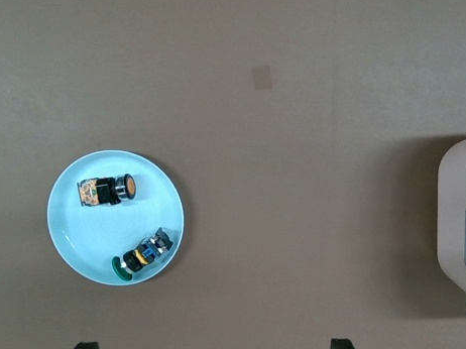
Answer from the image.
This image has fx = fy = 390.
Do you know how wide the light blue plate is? 18.5 centimetres
